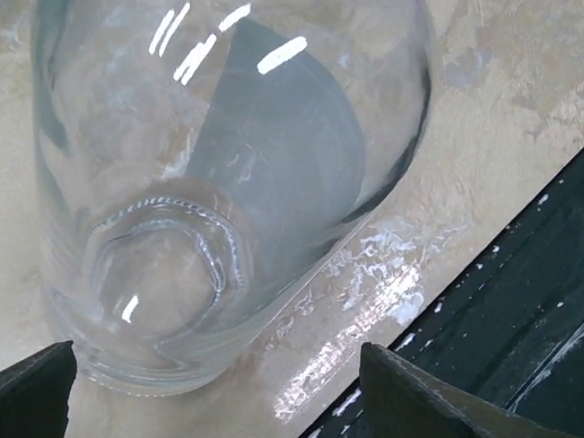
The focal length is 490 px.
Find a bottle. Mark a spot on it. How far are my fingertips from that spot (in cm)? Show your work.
Where the fingertips would meet: pixel (216, 355), depth: about 14.8 cm
Bottle: pixel (229, 112), depth: about 25.6 cm
Ahead = object depth - fingertip depth = 25.6 - 14.8 = 10.8 cm
Right of the fingertips: about 0.1 cm
Down from the fingertips: about -11.0 cm
Total distance = sqrt(ahead^2 + right^2 + down^2) = sqrt(10.8^2 + 0.1^2 + (-11.0)^2) = 15.4 cm
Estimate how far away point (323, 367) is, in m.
0.24
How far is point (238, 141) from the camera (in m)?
0.25
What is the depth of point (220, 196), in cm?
24.5
